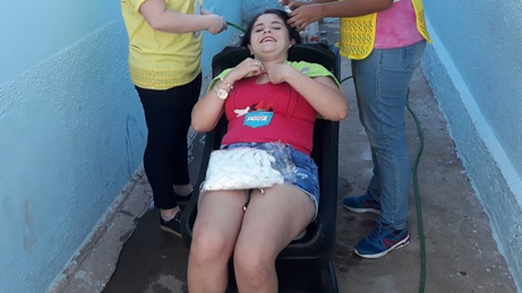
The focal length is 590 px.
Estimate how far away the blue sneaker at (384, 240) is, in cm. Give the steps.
Edge pixels: (355, 253), (406, 228)
Actual size across the line of sight ≈ 25.0 cm
Size in pixels = √((406 - 355)² + (253 - 228)²) = 57 px
Distance = focal length · actual size / size in pixels = 590 · 25.0 / 57 = 258.8 cm
